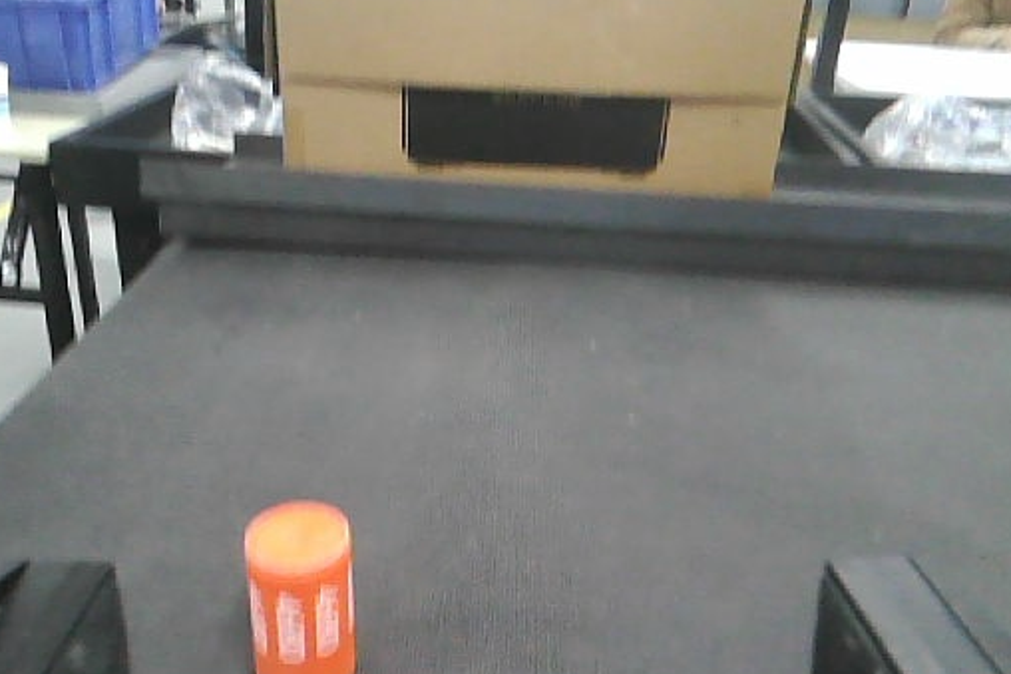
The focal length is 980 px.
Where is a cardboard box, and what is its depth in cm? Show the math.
Location: (623, 58)
Edges: (277, 37), (794, 67)
Span in pixels = sqrt((794 - 277)^2 + (67 - 37)^2) = 518 px
Physical span: about 46.4 cm
Distance from the camera = focal length * physical span / span in pixels = 980 * 46.4 / 518 = 87.8 cm
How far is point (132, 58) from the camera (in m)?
1.734
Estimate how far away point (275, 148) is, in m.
1.120
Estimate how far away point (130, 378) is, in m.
0.726
